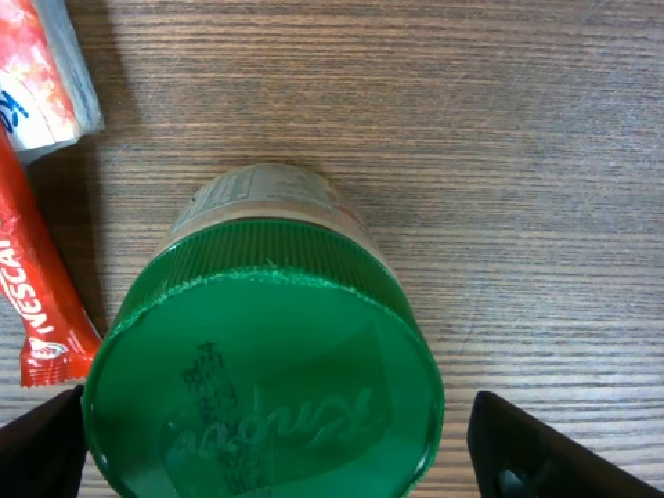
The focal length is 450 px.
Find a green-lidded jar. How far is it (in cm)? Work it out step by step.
Position in the image: (263, 394)
Endpoints: (111, 331), (419, 331)
Size in pixels = 419 - 111 = 308 px
Real size ~ 5.1 cm
Distance = focal length * real size / size in pixels = 450 * 5.1 / 308 = 7.5 cm
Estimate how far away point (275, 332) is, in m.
0.073
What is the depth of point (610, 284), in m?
0.163
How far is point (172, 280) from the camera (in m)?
0.074
